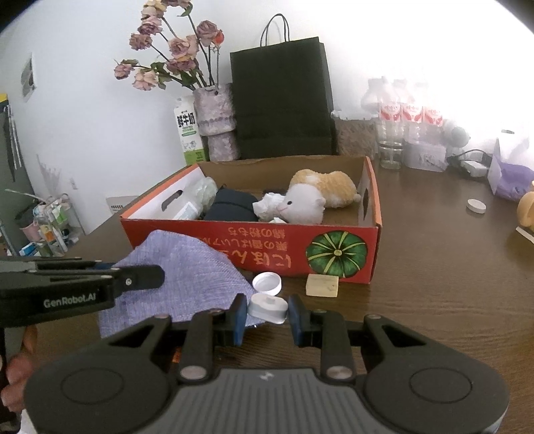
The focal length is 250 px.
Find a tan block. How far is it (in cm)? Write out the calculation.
Position in the image: (322, 285)
Opposite edges: (305, 284), (338, 287)
Size in the image = √((338 − 305)² + (287 − 284)²) = 33 px
Actual size ≈ 3.3 cm
Distance from the camera = focal length × actual size ÷ size in the image = 250 × 3.3 ÷ 33 = 25.0 cm
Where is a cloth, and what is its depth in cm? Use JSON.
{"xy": [187, 264], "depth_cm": 19.5}
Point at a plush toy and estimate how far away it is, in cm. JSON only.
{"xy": [307, 204], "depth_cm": 31.9}
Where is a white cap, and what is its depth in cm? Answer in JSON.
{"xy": [267, 283], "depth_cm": 26.0}
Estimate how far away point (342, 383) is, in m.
0.052
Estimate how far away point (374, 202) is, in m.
0.243
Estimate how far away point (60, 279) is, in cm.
9.7
